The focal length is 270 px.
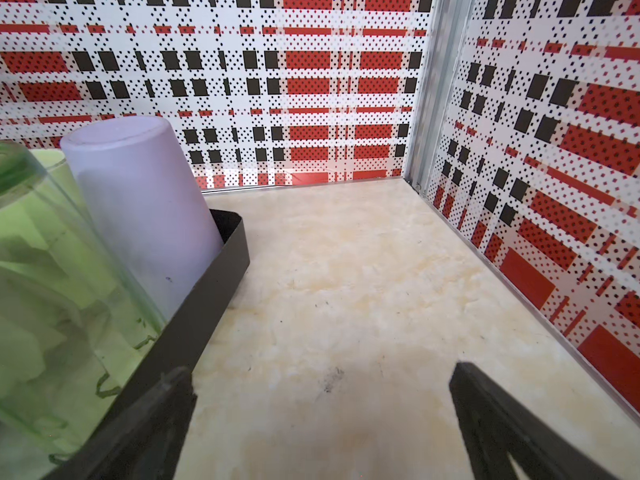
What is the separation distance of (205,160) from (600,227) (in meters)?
0.530

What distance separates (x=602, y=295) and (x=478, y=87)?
0.271 metres

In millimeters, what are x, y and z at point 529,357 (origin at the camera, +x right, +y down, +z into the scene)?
(180, 94, 232)

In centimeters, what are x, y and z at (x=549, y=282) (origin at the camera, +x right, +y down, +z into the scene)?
(25.6, 4.4, 30.1)

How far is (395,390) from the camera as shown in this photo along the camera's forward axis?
0.211 m

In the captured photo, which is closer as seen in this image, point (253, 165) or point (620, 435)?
point (620, 435)

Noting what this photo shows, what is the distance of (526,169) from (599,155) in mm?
71

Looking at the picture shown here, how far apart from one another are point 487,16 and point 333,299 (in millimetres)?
384

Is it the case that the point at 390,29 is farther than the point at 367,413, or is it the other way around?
the point at 390,29

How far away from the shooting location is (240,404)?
20.0 centimetres

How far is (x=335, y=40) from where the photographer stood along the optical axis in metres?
0.398

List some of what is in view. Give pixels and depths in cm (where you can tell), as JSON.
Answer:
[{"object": "tall clear green glass", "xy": [16, 266]}, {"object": "lilac tumbler", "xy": [141, 199], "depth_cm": 16.7}]

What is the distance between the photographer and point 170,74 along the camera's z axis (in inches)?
15.48

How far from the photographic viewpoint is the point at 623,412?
19.9cm

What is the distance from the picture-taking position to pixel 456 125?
0.411 m

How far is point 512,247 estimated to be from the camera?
343 millimetres

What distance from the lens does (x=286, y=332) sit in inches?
9.74

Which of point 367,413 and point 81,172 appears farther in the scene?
point 367,413
